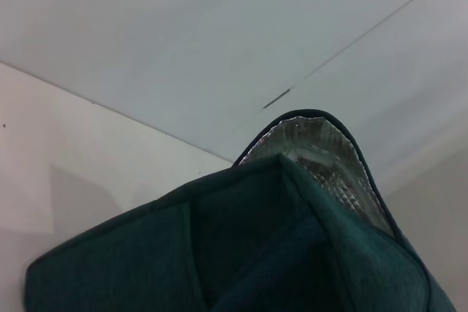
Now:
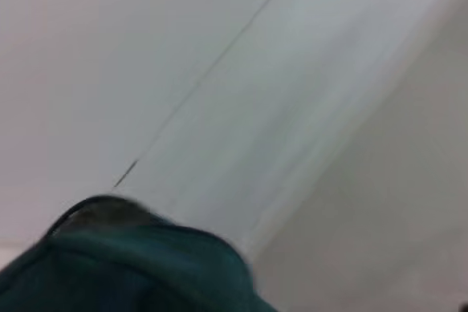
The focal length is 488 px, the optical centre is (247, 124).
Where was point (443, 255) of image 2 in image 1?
out of view
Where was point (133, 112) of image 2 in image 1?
[304, 41]
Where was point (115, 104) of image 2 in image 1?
[292, 28]
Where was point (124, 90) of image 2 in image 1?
[305, 16]
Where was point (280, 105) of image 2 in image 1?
[440, 73]
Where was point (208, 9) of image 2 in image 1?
out of view
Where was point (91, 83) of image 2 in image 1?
[281, 0]
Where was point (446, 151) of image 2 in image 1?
out of view
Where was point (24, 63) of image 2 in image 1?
out of view
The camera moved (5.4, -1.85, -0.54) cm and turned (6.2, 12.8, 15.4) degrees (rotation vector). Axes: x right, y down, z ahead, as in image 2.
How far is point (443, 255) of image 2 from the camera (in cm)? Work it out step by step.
Same point in image 1: out of view, so can't triangulate
Depth ≈ 160.7 cm
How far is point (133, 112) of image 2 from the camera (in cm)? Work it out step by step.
Same point in image 1: (304, 41)
Lens distortion: small
With the camera's turn undone = (304, 41) rotated by (-6.2, -12.8, -15.4) degrees = (179, 97)
Disparity in x = 179 - 133 = 46 px
Pixels from centre = 179 - 247 = -68 px
Depth = (focal length × move right - pixels from centre × move ahead) / disparity = (488 × 5.4 - (-68) × (-0.54)) / 46 = (2635.2 - 36.72) / 46 = 2598.48 / 46 = 56.5 cm
